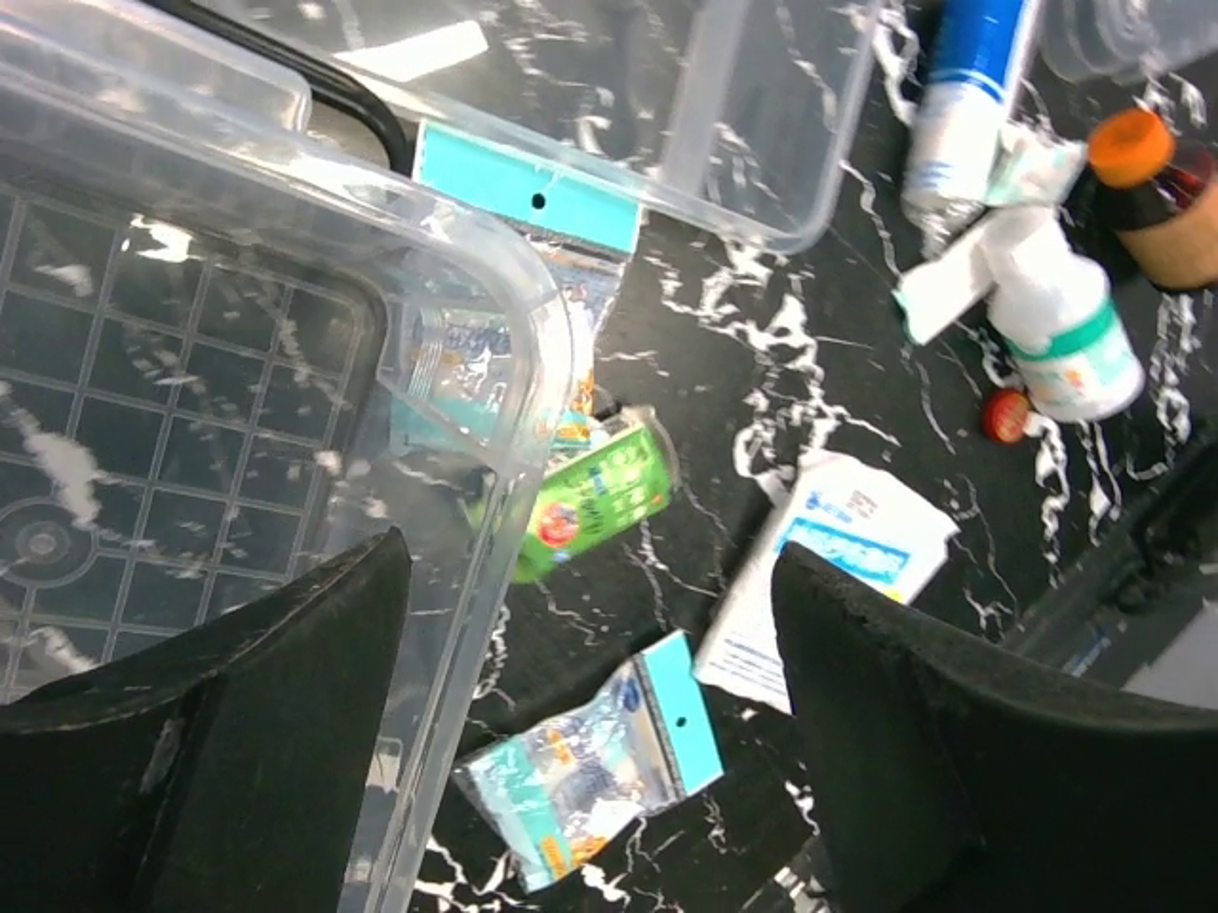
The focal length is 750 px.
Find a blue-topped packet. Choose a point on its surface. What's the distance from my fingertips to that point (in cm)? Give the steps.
Where the fingertips would meet: pixel (586, 556), depth ≈ 14.9 cm
Blue-topped packet: pixel (592, 763), depth ≈ 28.8 cm
Forward = object depth − fingertip depth = 28.8 − 14.9 = 13.9 cm
Right of the fingertips ≈ 0.1 cm
Down from the fingertips ≈ 9.8 cm
Total distance = √(forward² + right² + down²) = √(13.9² + 0.1² + 9.8²) = 17.0 cm
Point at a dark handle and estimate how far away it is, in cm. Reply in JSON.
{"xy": [353, 97], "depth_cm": 21.2}
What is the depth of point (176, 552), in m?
0.22
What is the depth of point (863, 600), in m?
0.11
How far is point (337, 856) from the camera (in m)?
0.11
